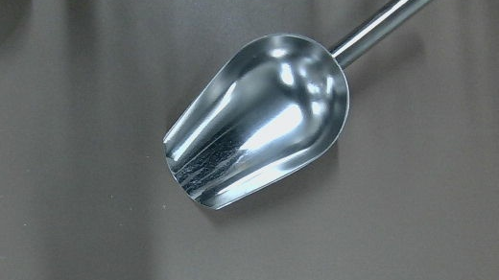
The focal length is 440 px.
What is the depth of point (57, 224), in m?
0.360
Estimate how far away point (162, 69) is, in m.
0.359
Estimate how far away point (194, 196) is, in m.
0.351
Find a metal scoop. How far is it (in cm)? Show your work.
Location: (257, 122)
Endpoints: (268, 35), (347, 114)
Apparent span = sqrt((347 - 268)^2 + (114 - 35)^2) = 112 px
Real span ≈ 8.1 cm
Depth = focal length * real span / apparent span = 440 * 8.1 / 112 = 31.8 cm
